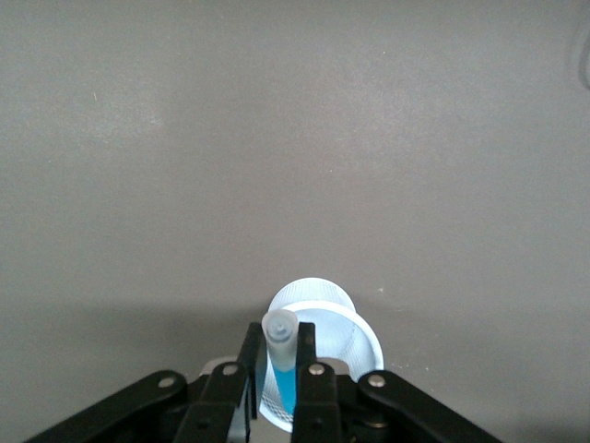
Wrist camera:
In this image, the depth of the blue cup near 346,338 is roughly 11.8 inches.
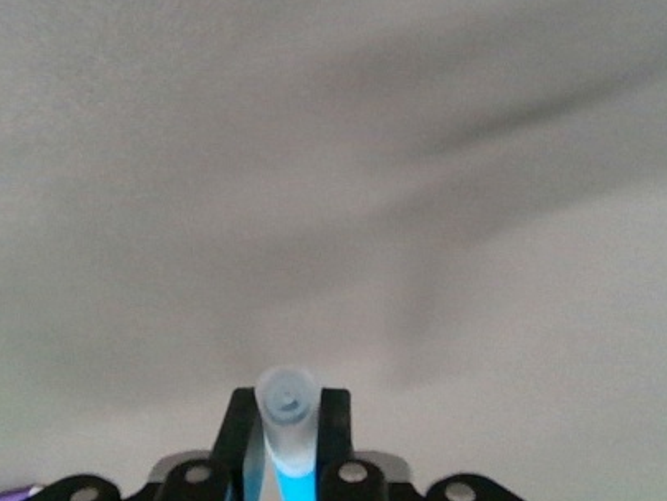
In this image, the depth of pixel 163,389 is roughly 11.2 inches.
